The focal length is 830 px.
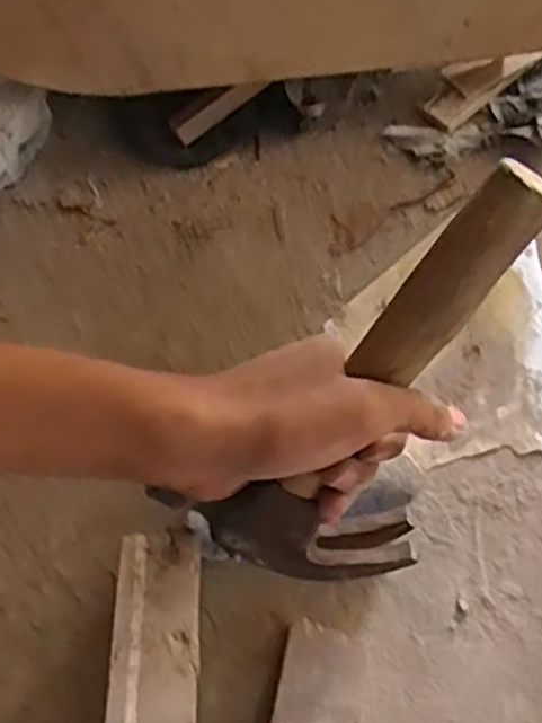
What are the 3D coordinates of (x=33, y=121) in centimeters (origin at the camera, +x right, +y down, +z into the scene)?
(-18.5, -18.6, 64.5)

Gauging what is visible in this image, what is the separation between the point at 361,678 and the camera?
19.88 inches

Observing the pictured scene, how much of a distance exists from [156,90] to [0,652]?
16.81 inches

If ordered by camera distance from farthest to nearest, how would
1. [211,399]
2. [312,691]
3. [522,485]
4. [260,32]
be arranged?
[260,32] > [522,485] > [312,691] > [211,399]

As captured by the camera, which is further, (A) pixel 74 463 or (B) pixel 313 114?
(B) pixel 313 114

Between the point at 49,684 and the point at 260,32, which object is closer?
the point at 49,684

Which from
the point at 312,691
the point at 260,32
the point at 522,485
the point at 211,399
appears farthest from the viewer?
the point at 260,32

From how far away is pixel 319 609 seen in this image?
546 mm

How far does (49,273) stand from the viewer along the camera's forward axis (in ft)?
2.136

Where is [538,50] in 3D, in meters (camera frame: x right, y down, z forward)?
(0.221, -0.257, 0.708)

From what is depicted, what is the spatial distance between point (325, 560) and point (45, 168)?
0.432 m

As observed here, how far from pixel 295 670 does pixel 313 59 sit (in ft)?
1.518

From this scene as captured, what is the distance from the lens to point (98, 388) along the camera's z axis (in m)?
0.304

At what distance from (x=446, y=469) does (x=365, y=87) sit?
1.090 feet

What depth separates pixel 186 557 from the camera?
0.515 m

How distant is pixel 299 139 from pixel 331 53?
70 millimetres

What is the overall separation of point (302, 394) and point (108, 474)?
86 millimetres

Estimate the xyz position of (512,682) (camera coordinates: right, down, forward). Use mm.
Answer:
(156, 208, 531)

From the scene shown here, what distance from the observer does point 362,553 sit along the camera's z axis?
15.68 inches

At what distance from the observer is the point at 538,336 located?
2.060 ft

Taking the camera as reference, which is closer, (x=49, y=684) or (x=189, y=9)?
(x=49, y=684)

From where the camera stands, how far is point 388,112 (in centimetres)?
70.8

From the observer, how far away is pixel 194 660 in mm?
479
